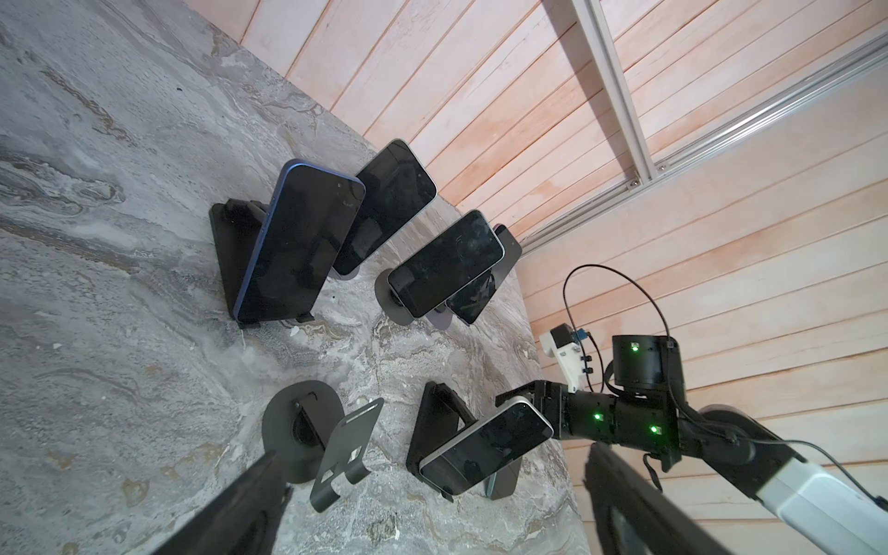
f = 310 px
- Is a right pan the correct fix for the phone stand at pixel <303, 438> being off-centre?
A: no B: yes
- A
- When the phone stand at pixel <303, 438> is dragged toward the photo's centre, which side of it leads, left or right?
A: right B: left
- A
